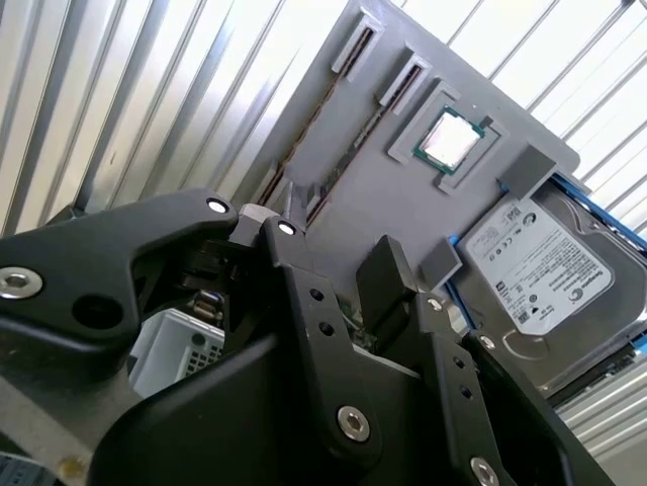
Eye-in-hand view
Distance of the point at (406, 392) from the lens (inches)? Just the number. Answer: 3.4
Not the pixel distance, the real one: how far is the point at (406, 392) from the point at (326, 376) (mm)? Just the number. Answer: 28
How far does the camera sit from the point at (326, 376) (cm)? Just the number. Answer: 6.8
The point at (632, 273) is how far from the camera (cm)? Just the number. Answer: 19.8
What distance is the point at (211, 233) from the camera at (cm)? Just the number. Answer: 10.4
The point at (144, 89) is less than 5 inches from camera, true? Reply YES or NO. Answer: NO
